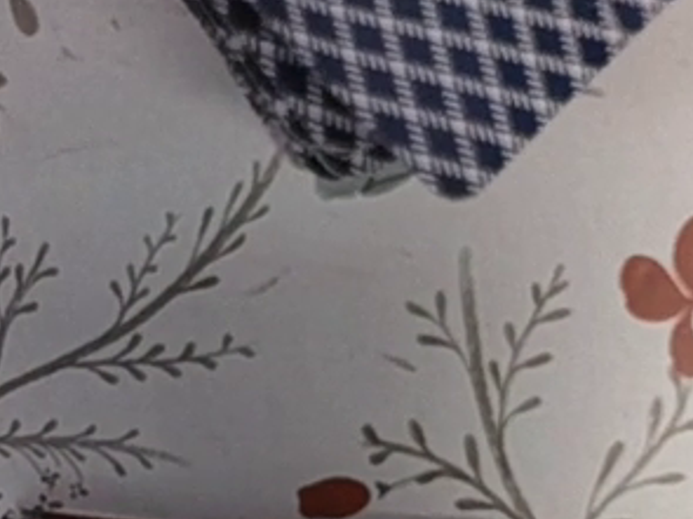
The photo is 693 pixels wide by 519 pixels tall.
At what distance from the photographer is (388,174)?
0.287 feet

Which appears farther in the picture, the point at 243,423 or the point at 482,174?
the point at 243,423

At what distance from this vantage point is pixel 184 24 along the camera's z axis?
0.086m

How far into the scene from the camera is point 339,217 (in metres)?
0.089

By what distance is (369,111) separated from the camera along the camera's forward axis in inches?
2.24

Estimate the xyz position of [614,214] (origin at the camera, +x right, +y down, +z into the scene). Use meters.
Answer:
(0.030, -0.005, 0.086)

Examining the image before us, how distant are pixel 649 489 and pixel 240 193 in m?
0.060

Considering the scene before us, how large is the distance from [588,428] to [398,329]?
0.026 metres

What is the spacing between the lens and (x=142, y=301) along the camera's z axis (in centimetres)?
9.2

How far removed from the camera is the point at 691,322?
3.43 inches

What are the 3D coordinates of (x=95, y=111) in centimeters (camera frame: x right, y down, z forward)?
(-2.9, -1.8, 8.9)

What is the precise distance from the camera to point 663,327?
8.8cm

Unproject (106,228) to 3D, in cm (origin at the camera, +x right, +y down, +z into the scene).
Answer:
(-2.8, -0.4, 9.1)

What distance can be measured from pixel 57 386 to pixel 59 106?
0.112 ft

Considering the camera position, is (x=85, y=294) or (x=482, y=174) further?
(x=85, y=294)

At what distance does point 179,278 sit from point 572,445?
0.164 feet

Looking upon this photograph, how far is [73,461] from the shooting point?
3.77 inches

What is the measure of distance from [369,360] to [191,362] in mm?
21

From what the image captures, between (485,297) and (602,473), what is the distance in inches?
1.04

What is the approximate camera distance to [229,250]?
0.296 ft
